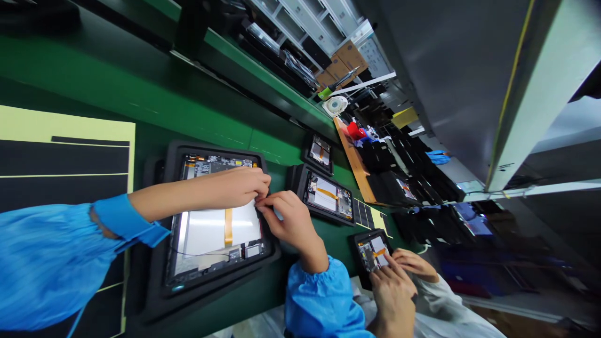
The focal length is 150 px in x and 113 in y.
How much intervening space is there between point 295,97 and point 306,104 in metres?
0.101

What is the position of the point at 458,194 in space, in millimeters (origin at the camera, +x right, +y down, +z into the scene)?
(710, 151, 693)

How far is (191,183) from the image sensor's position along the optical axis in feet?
0.520

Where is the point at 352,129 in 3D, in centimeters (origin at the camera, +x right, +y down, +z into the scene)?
(35.2, -35.9, 100.6)

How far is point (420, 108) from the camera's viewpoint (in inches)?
36.35

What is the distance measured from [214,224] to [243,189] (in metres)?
0.077

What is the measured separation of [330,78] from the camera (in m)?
2.567

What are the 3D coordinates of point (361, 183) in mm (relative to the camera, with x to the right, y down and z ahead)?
(283, 87, 700)

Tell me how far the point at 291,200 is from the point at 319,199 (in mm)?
156

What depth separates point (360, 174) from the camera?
71.9cm

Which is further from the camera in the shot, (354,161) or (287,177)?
(354,161)

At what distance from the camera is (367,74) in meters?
3.522

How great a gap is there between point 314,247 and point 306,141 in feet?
1.482

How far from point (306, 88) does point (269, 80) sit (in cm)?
27.5

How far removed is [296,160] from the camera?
466 mm

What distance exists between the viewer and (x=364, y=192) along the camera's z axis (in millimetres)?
677

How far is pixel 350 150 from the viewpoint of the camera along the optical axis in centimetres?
81.3

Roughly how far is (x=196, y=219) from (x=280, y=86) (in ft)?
2.625

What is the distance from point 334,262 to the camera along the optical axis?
0.264m

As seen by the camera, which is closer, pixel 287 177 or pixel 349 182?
pixel 287 177
